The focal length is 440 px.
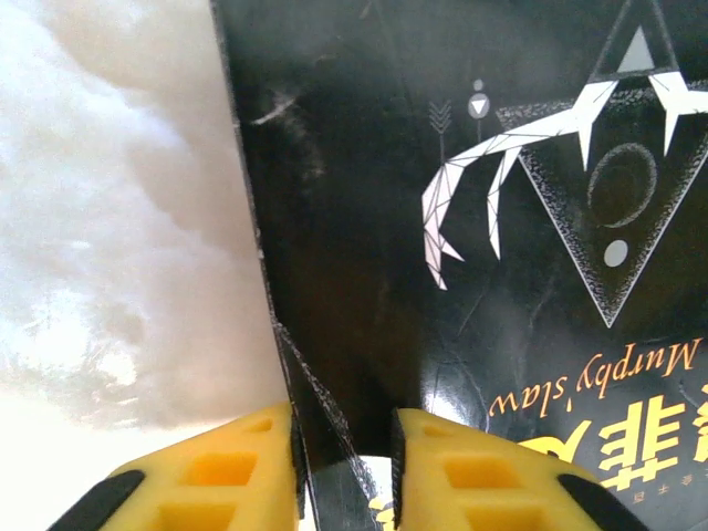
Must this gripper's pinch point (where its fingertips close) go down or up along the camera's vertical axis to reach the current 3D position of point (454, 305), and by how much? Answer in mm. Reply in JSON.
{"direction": "up", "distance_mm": 27}

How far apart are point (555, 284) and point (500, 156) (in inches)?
1.33

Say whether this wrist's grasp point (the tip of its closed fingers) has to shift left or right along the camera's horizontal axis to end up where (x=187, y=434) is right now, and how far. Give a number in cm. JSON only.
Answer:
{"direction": "left", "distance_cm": 3.6}

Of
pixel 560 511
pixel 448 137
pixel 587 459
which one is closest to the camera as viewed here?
pixel 560 511

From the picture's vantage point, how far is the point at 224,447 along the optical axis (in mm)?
71

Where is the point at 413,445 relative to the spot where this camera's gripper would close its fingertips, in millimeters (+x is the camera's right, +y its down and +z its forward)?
(10, -5, -21)

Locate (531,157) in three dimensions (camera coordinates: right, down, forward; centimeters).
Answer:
(3.6, -2.2, 8.5)

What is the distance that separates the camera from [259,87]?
0.070 metres

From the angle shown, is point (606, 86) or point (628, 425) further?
point (628, 425)

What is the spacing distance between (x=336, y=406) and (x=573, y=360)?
60 millimetres

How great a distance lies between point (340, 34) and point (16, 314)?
2.99 inches

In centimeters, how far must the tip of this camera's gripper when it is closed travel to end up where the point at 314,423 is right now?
0.9

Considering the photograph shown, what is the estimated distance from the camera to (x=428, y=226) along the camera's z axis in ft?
0.275

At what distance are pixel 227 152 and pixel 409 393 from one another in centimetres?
6.1

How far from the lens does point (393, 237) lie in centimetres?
8.2

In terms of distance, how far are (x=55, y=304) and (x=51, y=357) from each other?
1.1 centimetres

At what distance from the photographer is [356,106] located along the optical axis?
73 mm

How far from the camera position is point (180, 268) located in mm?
84

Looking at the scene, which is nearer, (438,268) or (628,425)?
(438,268)

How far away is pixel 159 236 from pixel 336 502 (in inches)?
2.73

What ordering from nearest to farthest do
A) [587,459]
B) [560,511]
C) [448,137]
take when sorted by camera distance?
[560,511]
[448,137]
[587,459]

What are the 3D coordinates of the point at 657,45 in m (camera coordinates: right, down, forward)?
(0.062, -0.045, 0.086)

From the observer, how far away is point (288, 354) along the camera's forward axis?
0.084 m

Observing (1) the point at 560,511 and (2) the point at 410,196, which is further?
(2) the point at 410,196

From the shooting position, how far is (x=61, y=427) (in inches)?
3.44

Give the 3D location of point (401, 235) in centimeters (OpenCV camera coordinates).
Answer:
(1.0, -0.6, 8.3)

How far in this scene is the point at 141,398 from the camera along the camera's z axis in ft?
0.295
